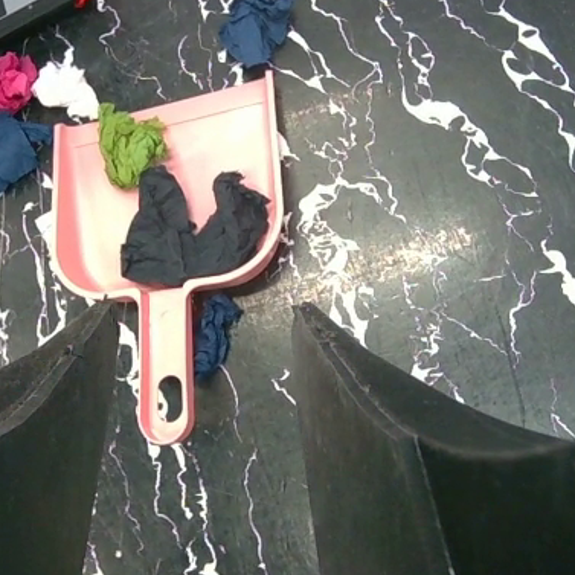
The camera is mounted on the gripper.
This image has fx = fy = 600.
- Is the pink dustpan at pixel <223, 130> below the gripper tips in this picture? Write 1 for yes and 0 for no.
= 0
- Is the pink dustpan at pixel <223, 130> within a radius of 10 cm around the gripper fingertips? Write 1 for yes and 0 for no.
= 0
